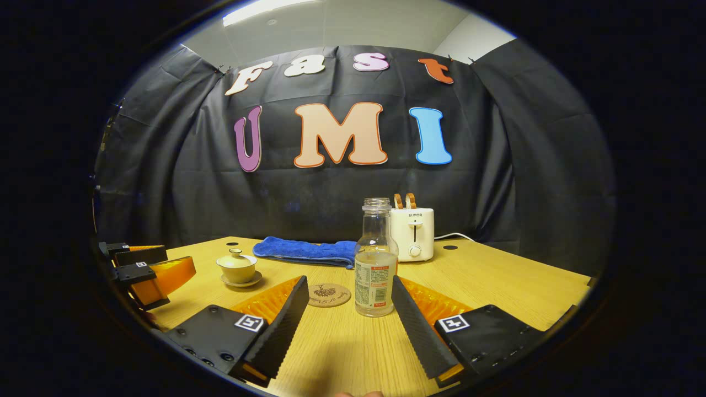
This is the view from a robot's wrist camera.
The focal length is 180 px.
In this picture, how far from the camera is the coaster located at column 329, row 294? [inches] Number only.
12.2
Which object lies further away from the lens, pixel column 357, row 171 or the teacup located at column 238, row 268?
pixel column 357, row 171
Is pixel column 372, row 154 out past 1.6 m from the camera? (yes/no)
No
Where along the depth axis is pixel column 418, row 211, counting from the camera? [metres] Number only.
0.482
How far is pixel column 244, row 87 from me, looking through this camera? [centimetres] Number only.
72.1
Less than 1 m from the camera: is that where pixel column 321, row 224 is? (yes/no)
Yes
